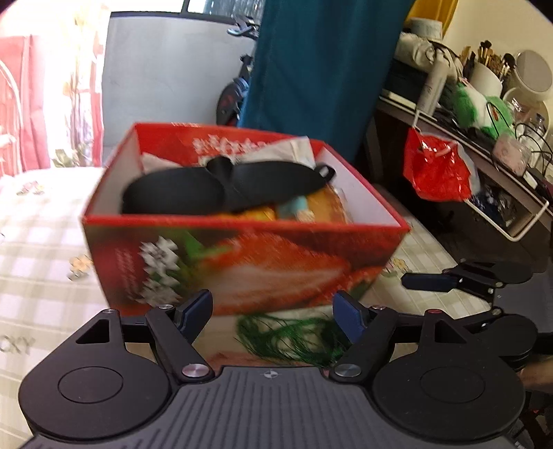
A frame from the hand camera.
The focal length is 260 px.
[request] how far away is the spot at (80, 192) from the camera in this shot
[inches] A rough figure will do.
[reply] 14 inches
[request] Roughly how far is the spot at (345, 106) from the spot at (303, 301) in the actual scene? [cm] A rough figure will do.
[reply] 42 centimetres
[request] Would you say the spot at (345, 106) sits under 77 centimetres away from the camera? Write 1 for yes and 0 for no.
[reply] 1
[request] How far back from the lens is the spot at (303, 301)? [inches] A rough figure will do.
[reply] 11 inches
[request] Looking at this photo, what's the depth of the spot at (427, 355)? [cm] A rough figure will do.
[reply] 6 centimetres
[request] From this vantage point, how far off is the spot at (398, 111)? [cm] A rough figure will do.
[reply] 51 centimetres
